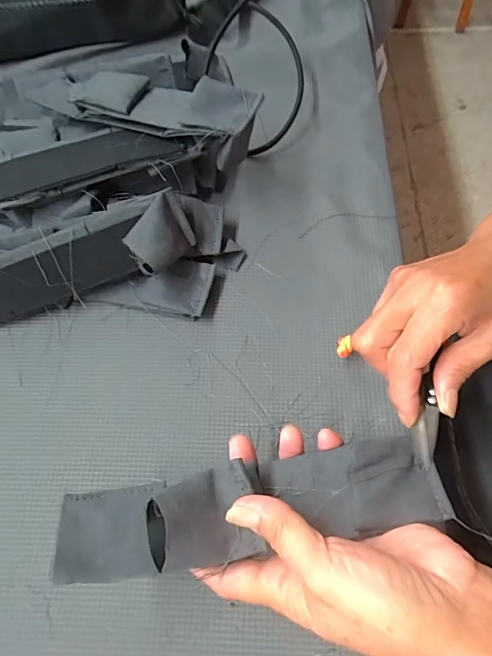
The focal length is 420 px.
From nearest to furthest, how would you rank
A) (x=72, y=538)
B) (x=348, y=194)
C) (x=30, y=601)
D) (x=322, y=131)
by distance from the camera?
(x=72, y=538) → (x=30, y=601) → (x=348, y=194) → (x=322, y=131)

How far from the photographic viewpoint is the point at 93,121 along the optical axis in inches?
14.04

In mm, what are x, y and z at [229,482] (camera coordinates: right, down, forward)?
(-7, 79, 215)

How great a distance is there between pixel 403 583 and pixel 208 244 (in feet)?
0.86

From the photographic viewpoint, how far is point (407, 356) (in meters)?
0.21

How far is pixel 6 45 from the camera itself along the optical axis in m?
0.51

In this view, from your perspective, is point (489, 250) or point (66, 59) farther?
point (66, 59)

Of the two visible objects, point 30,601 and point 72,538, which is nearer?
point 72,538

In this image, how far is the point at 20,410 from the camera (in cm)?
32.0

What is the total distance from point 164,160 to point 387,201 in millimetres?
191

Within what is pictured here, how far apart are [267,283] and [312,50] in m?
0.30

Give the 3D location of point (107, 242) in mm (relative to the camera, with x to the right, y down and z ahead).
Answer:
(-101, -63, 320)

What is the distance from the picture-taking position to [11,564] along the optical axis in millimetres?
274

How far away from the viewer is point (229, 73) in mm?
451

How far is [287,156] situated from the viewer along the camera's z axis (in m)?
0.40

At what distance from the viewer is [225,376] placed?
0.31 meters

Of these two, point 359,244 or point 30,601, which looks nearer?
point 30,601

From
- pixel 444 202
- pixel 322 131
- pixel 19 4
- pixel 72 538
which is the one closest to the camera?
pixel 72 538

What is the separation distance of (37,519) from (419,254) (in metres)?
1.28

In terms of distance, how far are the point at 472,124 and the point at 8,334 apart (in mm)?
1721

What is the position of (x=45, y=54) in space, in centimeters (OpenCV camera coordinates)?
(-22.6, -31.1, 49.7)

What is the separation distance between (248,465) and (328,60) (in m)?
0.44

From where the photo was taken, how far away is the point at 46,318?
1.142 feet
